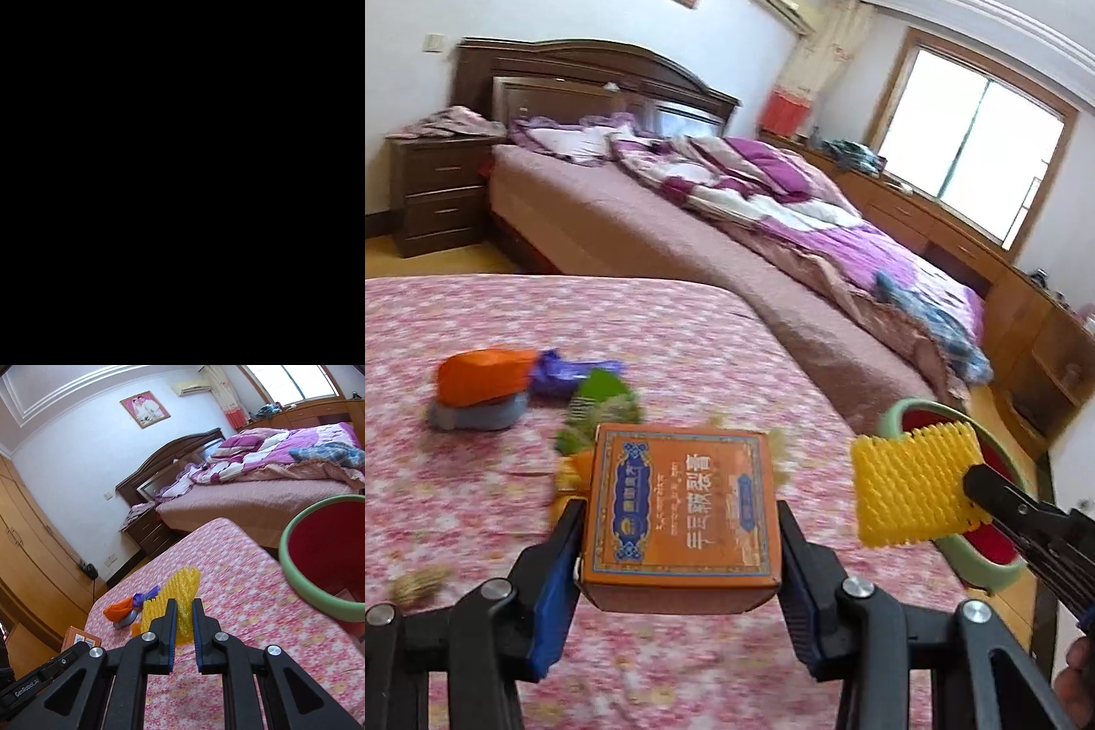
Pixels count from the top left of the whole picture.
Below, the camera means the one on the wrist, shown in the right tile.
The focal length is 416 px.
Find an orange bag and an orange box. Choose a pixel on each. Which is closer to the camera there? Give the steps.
Orange bag: pixel (486, 374), depth ≈ 23.1 cm
Orange box: pixel (680, 517), depth ≈ 9.8 cm
Compare the depths: 9.8 < 23.1
Closer to the camera: orange box
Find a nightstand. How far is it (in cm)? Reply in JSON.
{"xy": [437, 194], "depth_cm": 135.2}
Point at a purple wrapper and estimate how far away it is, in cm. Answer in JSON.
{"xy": [569, 368], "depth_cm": 31.1}
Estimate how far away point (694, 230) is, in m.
1.11
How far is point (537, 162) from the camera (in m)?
1.36
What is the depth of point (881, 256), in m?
1.46
